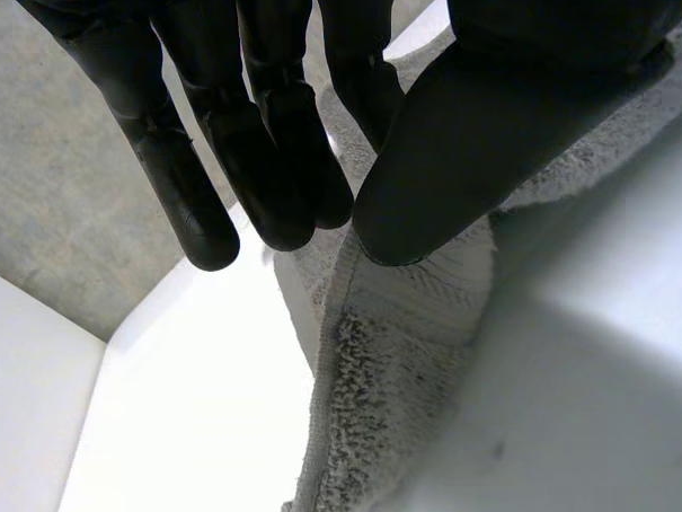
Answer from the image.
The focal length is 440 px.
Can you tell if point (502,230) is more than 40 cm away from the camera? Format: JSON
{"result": false}

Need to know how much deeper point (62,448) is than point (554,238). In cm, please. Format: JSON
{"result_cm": 25.2}

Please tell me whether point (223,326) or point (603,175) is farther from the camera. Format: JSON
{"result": "point (223,326)"}

